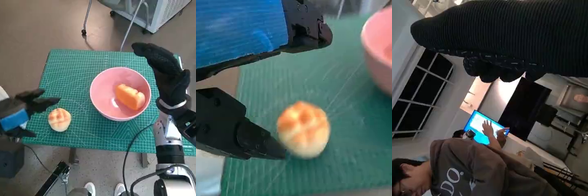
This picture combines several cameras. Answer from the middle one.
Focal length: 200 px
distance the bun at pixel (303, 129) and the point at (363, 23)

37.9cm

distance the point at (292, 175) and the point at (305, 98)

13.8cm

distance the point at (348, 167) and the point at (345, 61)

22.5cm

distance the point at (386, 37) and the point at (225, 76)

32.2cm

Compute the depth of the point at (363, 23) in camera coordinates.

50.0cm

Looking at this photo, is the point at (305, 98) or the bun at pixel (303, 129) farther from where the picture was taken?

the point at (305, 98)

